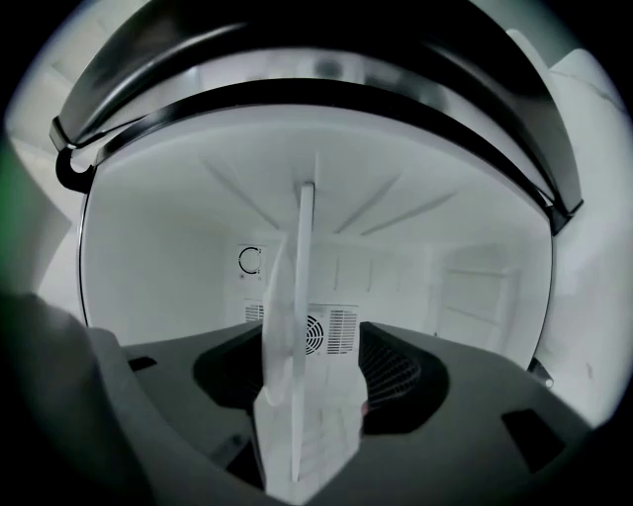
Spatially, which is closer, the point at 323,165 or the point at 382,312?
the point at 323,165

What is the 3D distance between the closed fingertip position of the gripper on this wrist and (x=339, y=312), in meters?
0.16

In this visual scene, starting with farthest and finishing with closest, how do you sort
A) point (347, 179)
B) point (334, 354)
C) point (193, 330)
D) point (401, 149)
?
point (334, 354) > point (193, 330) > point (347, 179) > point (401, 149)

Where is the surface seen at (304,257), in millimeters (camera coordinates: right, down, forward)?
(-6, 4, 71)

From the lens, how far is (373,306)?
0.25 meters

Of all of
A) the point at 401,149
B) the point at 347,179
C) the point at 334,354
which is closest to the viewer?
the point at 401,149

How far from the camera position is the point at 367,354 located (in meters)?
0.08

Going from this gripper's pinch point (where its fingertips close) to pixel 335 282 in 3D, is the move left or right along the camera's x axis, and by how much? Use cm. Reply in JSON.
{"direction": "right", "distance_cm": 3.8}

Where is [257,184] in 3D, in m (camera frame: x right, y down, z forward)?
(-0.034, -0.037, 0.078)

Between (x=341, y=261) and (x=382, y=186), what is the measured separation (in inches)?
7.12

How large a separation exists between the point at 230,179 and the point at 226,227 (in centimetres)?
15.1

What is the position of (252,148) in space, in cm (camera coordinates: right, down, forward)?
(-2.5, -3.9, 4.9)

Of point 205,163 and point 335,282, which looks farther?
point 335,282

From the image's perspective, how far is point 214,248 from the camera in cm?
20.8

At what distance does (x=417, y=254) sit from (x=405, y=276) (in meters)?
0.05

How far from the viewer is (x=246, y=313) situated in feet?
0.77

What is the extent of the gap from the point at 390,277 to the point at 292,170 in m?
0.25

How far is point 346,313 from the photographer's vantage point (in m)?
0.24

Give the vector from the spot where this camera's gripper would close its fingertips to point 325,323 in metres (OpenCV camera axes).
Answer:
(0.022, 0.076, 0.136)

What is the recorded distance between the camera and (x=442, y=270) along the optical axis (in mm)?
245

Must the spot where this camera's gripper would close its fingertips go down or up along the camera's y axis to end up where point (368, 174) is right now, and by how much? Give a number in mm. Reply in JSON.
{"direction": "up", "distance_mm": 88}

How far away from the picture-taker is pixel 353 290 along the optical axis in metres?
0.25

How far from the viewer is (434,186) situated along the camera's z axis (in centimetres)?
6.3

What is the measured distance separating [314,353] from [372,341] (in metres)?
0.22

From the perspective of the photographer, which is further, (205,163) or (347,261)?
(347,261)

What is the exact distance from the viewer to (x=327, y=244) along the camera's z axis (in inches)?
9.60

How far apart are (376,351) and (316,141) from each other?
103 mm
